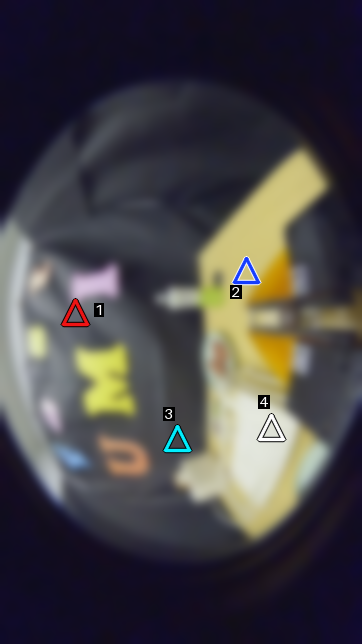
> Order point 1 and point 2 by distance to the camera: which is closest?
Point 2
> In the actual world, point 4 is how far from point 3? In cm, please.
64.2 centimetres
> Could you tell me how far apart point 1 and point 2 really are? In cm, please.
80.0 centimetres
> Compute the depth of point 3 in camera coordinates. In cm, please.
66.0 centimetres
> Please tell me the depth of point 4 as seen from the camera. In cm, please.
22.5 centimetres
